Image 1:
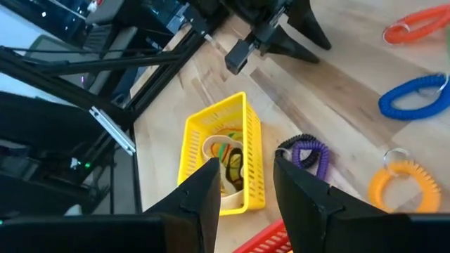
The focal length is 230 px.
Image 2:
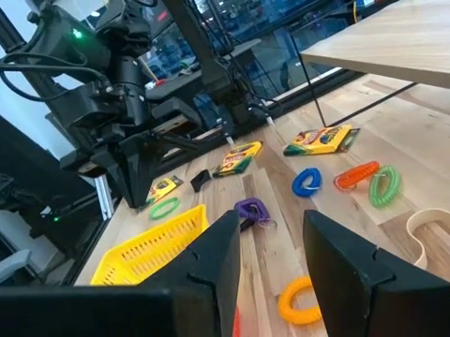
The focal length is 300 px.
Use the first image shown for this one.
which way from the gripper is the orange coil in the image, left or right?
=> right
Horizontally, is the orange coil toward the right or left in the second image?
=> right
